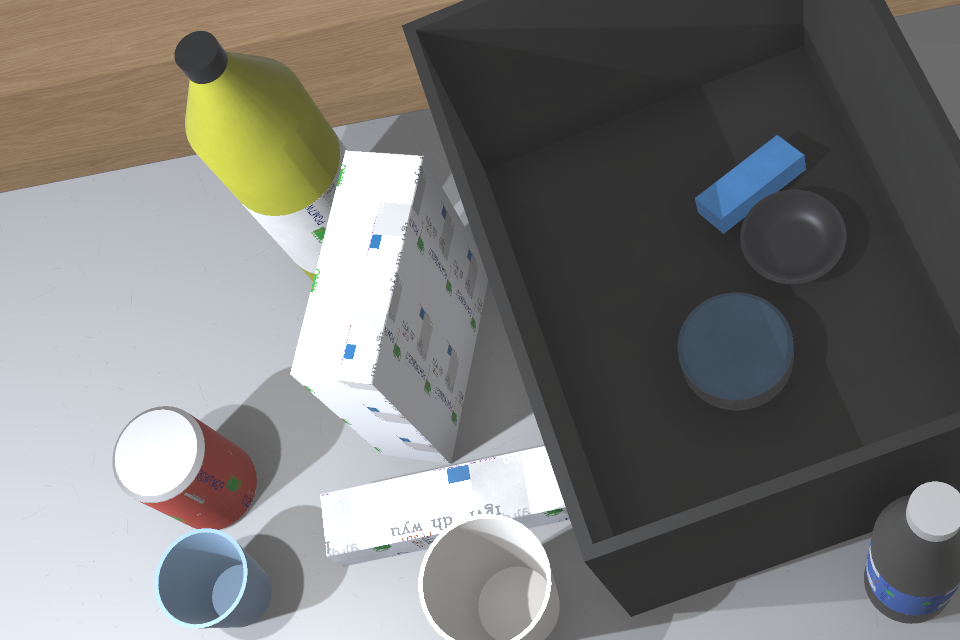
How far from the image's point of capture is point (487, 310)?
42.40 inches

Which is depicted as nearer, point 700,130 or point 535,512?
point 535,512

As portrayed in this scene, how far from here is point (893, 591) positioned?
32.69 inches

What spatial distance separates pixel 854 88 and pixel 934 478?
0.304m

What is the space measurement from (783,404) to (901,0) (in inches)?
51.92

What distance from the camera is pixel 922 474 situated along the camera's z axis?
2.708 ft

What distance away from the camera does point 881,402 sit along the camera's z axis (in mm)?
975

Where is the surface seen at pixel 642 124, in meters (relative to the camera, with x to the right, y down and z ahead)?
(0.136, -0.163, 1.101)

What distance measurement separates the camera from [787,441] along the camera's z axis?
0.981 meters

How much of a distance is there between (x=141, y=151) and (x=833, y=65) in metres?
1.580

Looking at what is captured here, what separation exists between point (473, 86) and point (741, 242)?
0.239m

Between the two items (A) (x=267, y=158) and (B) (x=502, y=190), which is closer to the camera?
(A) (x=267, y=158)

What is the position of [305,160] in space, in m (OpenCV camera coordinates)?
(-0.123, -0.112, 0.928)

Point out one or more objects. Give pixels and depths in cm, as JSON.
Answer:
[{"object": "bowl", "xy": [793, 236], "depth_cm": 103.2}, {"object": "block", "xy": [750, 183], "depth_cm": 102.8}]

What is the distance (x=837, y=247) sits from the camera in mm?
1008

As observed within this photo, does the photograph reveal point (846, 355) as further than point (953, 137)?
Yes

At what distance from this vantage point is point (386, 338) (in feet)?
2.845

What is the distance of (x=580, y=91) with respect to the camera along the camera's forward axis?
105.5cm
